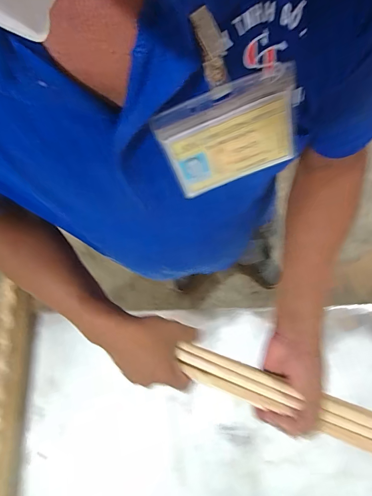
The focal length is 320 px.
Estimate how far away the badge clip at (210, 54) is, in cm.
18.1
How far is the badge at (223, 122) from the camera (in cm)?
23.2
